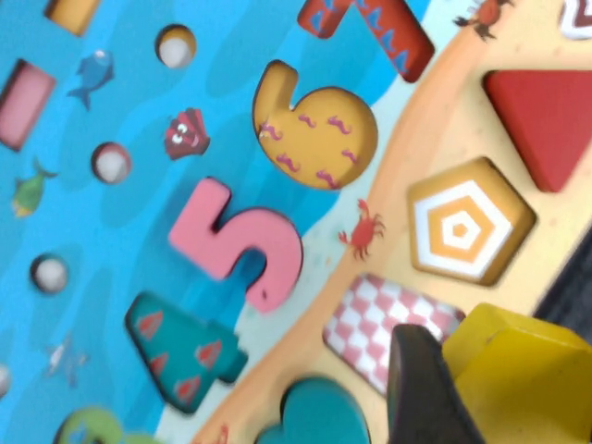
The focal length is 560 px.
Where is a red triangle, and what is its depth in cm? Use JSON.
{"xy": [555, 105], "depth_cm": 15.1}
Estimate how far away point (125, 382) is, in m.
0.173
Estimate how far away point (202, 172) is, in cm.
16.5
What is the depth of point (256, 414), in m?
0.169
